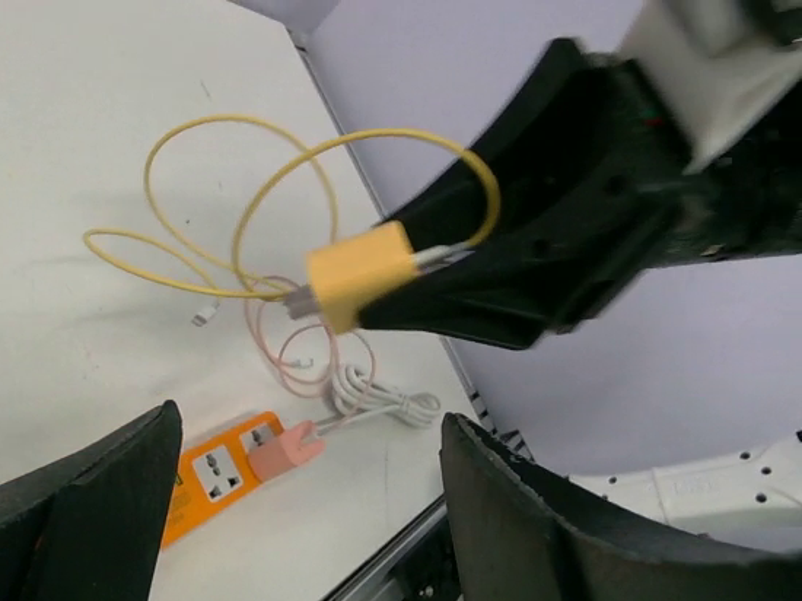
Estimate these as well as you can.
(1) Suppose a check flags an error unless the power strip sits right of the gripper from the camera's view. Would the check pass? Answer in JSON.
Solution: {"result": "no"}
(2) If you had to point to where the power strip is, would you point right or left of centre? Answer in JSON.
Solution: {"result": "left"}
